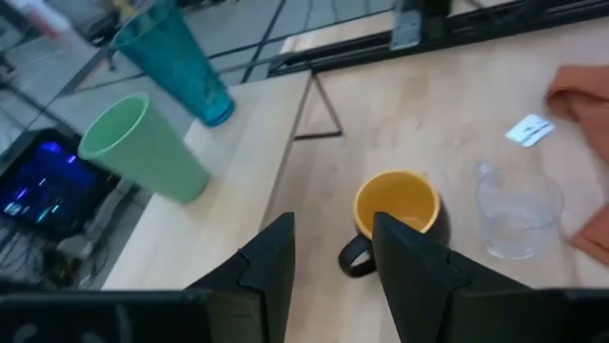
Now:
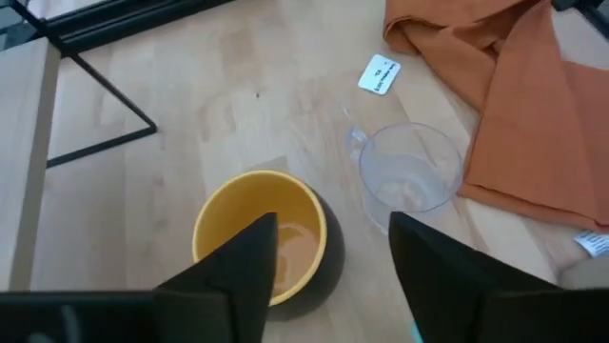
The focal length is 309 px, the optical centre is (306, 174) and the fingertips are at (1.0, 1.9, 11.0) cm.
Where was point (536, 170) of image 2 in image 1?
out of view
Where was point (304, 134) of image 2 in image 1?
[448, 162]
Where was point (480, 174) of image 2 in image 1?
[599, 233]
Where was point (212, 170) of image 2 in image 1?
[371, 170]
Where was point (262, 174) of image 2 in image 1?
[405, 173]
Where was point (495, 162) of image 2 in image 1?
out of view
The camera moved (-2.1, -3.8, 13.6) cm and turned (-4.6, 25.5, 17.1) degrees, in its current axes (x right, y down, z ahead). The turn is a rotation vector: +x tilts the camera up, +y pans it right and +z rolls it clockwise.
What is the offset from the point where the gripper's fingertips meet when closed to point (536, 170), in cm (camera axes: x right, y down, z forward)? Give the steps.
Match in image 1: out of view, so can't triangulate
Depth ~ 27.9 cm
Right of the camera ~ 21.0 cm
Down from the camera ~ -0.4 cm
From the fingertips = (right, down, depth) - fingertips = (21.0, -0.4, 27.9) - (1.0, 1.9, 11.0) = (20.0, -2.3, 16.9) cm
Is that point where the fingertips would close? no
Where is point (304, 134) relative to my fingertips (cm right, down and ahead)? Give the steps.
Match in image 1: (448, 162)
Lens distortion: small
With the camera's turn undone = (448, 162) rotated by (4.6, -25.5, -17.1) degrees = (292, 121)
Disparity in y = 121 - 134 = -13 px
Pixels from centre = 121 - 174 = -53 px
Depth = (focal length * move down - pixels from centre * move ahead) / disparity = (309 * (-3.8) - (-53) * 13.6) / (-13) = (-1174.2 - (-720.8)) / (-13) = -453.4 / (-13) = 34.9 cm
Right of the camera = (x - centre x) * depth / focal length = (304 - 306) * 34.9 / 309 = -0.2 cm
Down from the camera = (y - centre y) * depth / focal length = (134 - 174) * 34.9 / 309 = -4.5 cm
From the fingertips = (right, down, depth) - fingertips = (-0.2, -4.5, 34.9) - (1.0, 1.9, 11.0) = (-1.2, -6.4, 23.9) cm
Is that point where the fingertips would close? no
